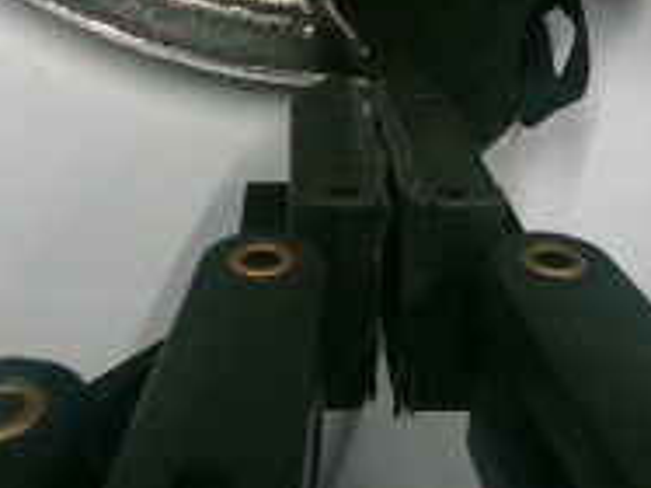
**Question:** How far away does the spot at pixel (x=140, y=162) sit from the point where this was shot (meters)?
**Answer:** About 0.110 m from the camera.

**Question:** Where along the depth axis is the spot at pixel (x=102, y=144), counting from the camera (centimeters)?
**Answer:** About 11.0 cm from the camera.

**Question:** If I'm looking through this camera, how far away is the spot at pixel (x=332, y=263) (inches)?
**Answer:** The camera is 3.0 in from the spot at pixel (x=332, y=263).

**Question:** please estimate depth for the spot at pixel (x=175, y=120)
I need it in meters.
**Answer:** Its depth is about 0.113 m.

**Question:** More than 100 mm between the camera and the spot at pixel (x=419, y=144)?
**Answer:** No

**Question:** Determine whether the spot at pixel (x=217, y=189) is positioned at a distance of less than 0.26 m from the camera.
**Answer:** Yes

